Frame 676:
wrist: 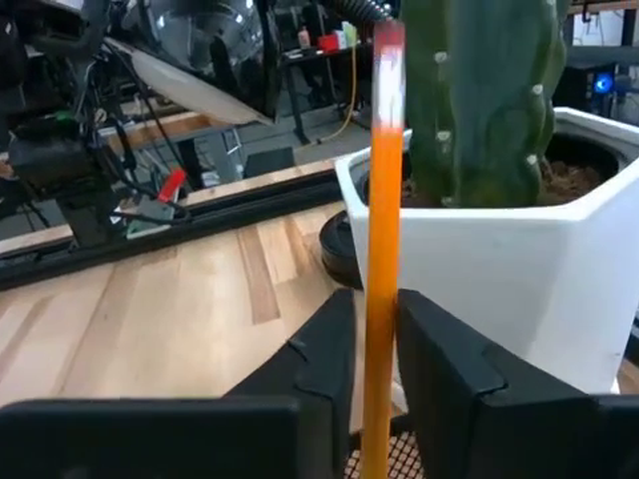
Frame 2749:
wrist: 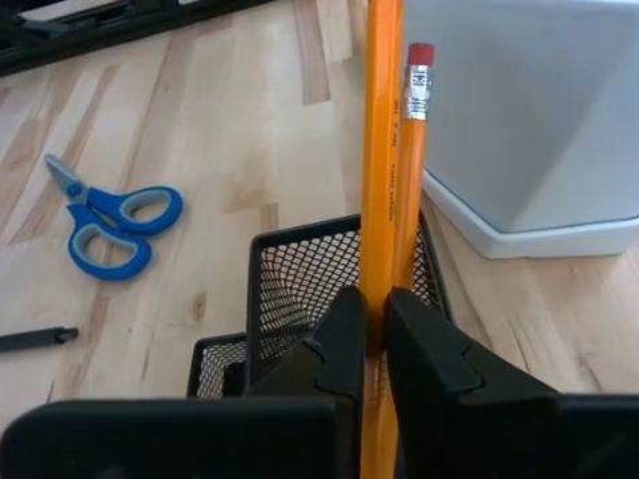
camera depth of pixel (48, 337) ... 10.1 inches
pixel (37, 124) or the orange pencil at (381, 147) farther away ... Pixel (37, 124)
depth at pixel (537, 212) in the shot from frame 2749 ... 7.1 inches
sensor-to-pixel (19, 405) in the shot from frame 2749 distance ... 9.4 inches
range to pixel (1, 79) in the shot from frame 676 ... 14.5 inches
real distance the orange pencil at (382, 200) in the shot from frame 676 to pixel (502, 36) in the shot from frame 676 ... 3.6 inches
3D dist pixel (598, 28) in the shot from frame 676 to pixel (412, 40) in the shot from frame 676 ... 148.0 inches
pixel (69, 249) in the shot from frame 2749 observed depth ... 11.5 inches
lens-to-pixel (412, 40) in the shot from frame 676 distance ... 6.4 inches
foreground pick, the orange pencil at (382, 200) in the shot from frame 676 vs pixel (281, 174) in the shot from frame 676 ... The orange pencil at (382, 200) in the shot from frame 676
